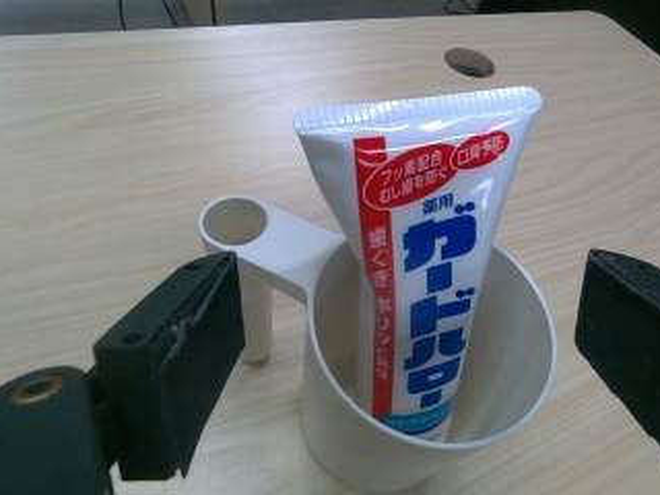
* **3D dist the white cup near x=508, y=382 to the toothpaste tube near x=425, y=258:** 6.3 cm
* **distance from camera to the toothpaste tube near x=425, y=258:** 11.6 cm
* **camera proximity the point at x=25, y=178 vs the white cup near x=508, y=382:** the white cup near x=508, y=382
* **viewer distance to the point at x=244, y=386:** 21.1 cm
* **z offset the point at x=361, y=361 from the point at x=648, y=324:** 7.8 cm
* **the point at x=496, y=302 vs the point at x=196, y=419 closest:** the point at x=196, y=419
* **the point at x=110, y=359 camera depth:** 6.7 cm
